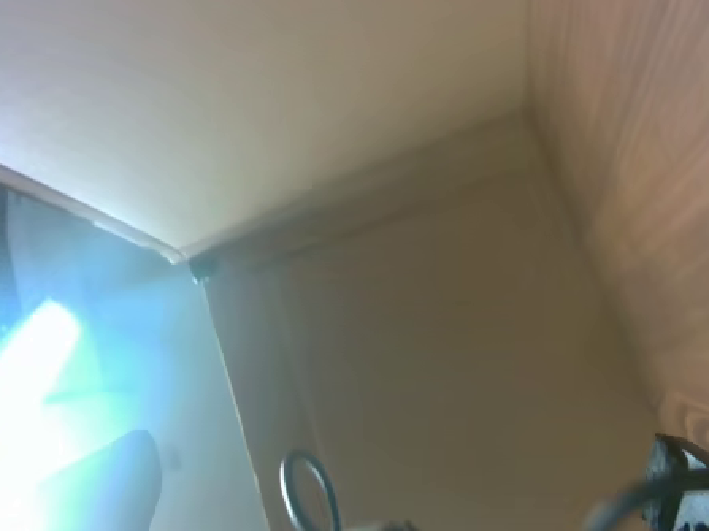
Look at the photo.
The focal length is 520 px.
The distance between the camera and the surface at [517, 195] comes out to 917 mm.
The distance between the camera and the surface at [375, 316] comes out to 974 mm.
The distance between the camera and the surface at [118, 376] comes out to 2636 mm.
